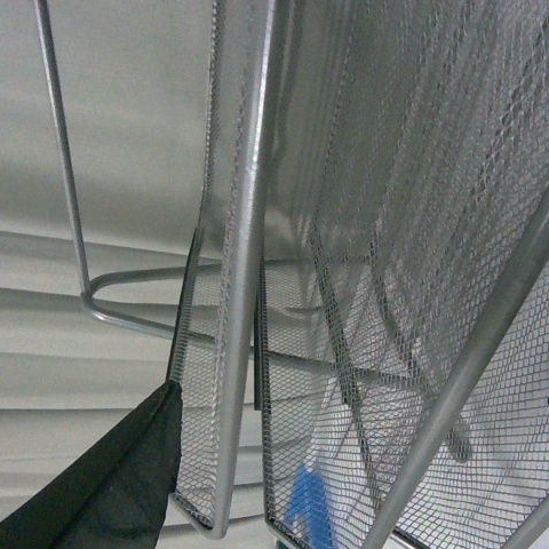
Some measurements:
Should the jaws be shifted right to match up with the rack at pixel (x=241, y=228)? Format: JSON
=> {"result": false}
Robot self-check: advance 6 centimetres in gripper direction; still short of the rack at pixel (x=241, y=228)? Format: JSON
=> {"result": false}
